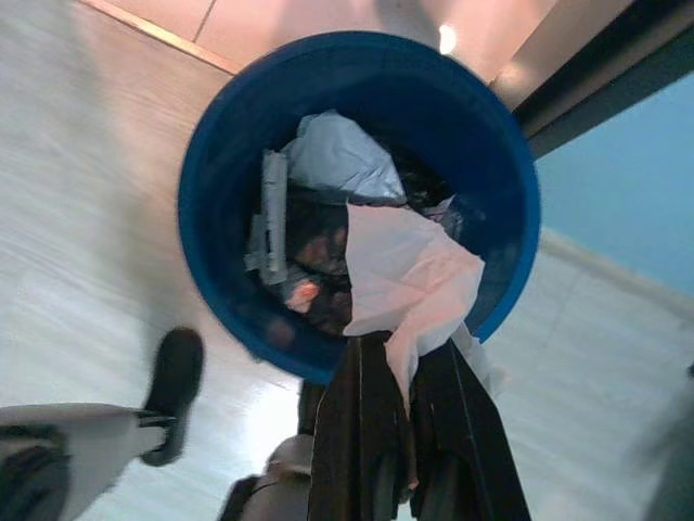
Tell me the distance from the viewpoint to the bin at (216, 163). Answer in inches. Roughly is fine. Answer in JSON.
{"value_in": 15}
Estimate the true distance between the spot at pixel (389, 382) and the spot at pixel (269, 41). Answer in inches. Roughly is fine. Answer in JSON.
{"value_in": 25}
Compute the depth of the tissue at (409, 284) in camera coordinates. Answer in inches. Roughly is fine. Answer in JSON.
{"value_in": 4}
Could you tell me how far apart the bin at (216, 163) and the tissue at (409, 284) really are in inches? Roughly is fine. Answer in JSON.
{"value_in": 13}
